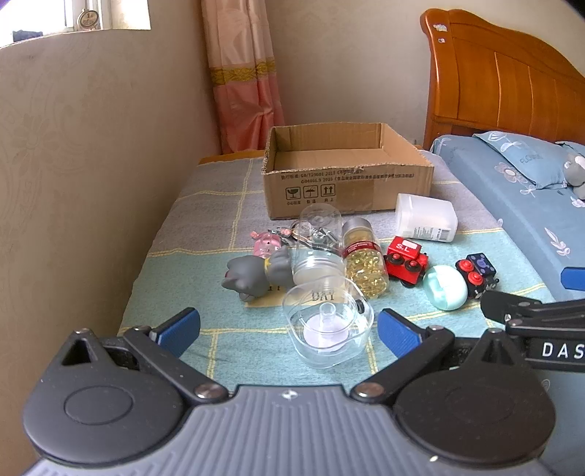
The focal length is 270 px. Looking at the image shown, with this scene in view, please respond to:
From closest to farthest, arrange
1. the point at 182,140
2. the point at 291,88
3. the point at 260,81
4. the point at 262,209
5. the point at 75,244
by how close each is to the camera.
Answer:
the point at 75,244 → the point at 262,209 → the point at 182,140 → the point at 260,81 → the point at 291,88

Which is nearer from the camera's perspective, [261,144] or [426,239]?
[426,239]

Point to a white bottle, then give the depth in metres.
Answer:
[426,218], 0.328 metres

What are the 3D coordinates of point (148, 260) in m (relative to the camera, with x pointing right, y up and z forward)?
(-0.204, -0.021, 0.357)

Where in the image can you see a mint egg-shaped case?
(444, 287)

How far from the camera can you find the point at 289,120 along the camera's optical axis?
1.191m

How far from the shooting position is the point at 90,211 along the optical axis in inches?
12.63

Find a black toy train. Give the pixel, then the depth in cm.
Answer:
(475, 273), 25.6 cm

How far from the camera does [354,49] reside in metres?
0.966

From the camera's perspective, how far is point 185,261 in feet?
1.149

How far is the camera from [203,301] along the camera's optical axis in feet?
0.981

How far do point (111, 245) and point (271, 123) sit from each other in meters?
0.727

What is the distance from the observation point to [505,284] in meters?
0.270

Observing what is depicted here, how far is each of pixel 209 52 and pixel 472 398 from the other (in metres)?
1.012

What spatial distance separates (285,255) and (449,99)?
112.9 centimetres

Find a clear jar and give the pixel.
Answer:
(318, 245)

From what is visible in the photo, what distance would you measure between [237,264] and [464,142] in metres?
1.120

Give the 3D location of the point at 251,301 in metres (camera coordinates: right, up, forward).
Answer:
(-0.042, -0.061, 0.295)

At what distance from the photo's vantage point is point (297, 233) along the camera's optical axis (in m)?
0.362

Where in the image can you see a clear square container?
(329, 326)

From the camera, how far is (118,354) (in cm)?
8.0

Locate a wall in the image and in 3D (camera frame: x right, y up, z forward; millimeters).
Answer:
(91, 165), at (-298, 121, 318)

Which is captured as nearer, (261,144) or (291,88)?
(261,144)
